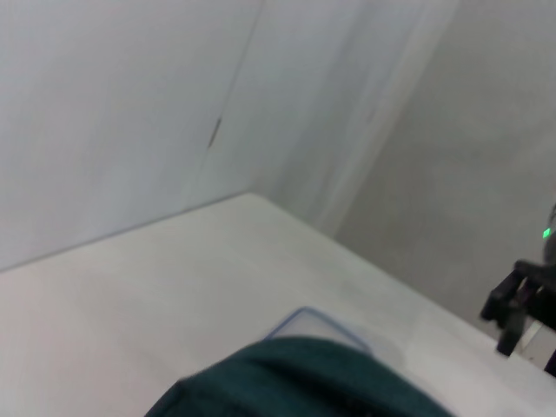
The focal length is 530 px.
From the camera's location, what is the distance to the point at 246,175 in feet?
2.85

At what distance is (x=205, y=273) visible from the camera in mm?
641

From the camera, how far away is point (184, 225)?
2.361ft

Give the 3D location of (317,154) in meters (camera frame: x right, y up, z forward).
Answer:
(0.099, 0.124, 1.148)

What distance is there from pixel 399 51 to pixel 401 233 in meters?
0.73

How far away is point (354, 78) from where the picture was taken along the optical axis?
3.531 feet

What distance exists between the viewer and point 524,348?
71.14 inches

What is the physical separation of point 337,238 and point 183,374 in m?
1.49

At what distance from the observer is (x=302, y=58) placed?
80.6cm

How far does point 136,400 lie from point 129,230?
0.851ft

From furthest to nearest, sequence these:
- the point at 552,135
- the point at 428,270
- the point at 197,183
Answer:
the point at 428,270 → the point at 552,135 → the point at 197,183

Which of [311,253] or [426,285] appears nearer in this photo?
[311,253]

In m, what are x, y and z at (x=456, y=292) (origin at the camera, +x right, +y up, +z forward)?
(0.613, -0.271, 1.774)

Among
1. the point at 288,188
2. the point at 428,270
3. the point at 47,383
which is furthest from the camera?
the point at 428,270

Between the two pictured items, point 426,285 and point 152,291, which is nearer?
point 152,291

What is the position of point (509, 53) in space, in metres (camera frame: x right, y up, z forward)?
(0.698, 0.465, 1.573)

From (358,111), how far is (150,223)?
27.94 inches

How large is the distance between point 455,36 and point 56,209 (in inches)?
57.48

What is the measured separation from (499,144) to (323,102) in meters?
0.87

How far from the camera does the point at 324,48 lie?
85.5 cm

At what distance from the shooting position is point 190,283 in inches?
24.01

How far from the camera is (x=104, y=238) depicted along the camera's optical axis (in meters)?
0.61

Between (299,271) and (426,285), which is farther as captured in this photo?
(426,285)
